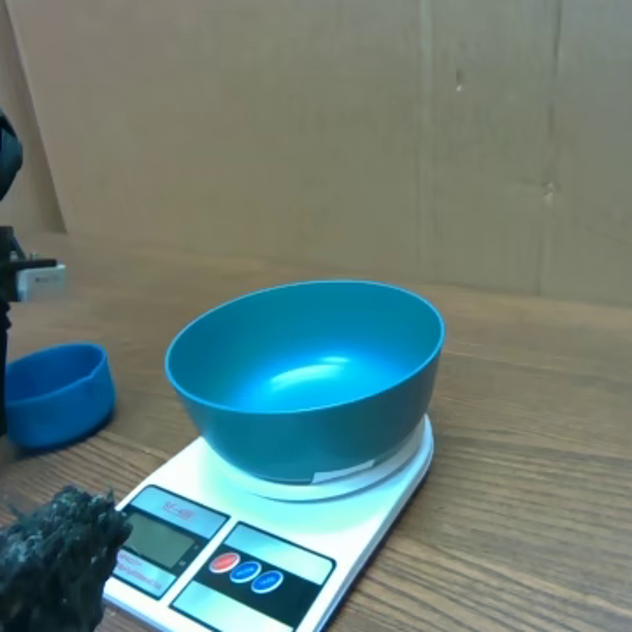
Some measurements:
lateral and vertical TCP move to the white scale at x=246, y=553	Left by 3.1 inches, down by 6.7 inches
TCP lateral offset to the bowl at x=301, y=367	Left by 2.8 inches
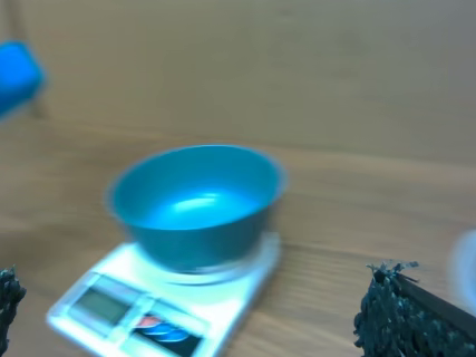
lateral and vertical TCP move to the white scale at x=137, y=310	Left by 2.0 inches, down by 7.4 inches
TCP lateral offset to the blue scoop at x=7, y=77	Left by 6.7 inches
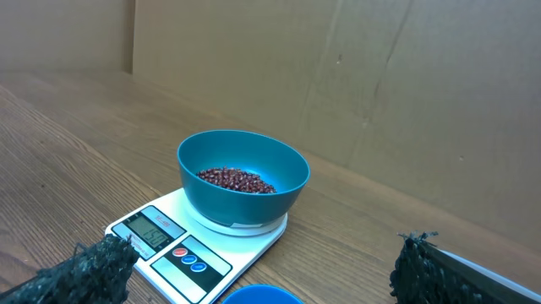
lateral and vertical TCP move to the white scale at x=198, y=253	Left by 3.1 inches, down by 6.2 inches
TCP lateral offset to the blue bowl at x=243, y=150	Left by 1.6 inches
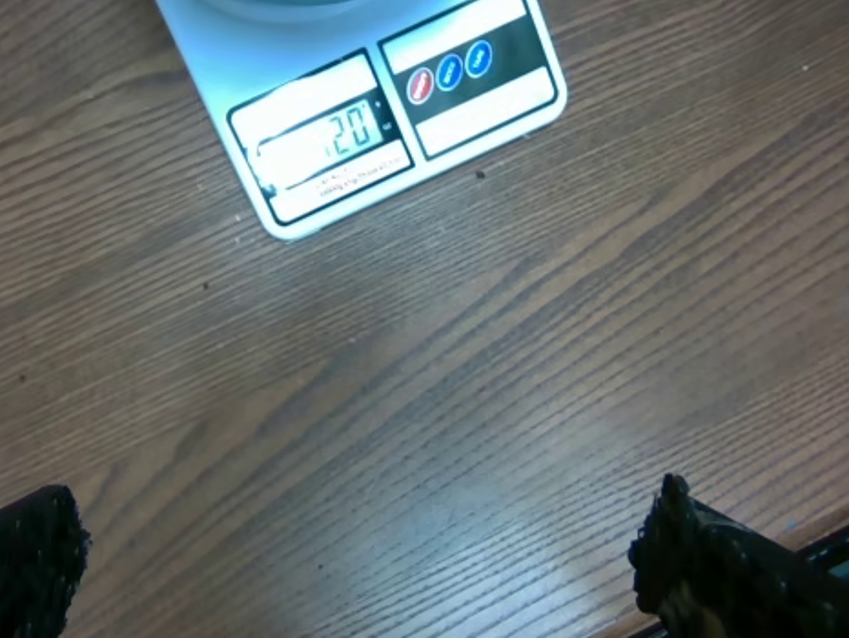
lateral and vertical TCP move to the white scale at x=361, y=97	Left by 0.2 inches, up by 1.7 inches
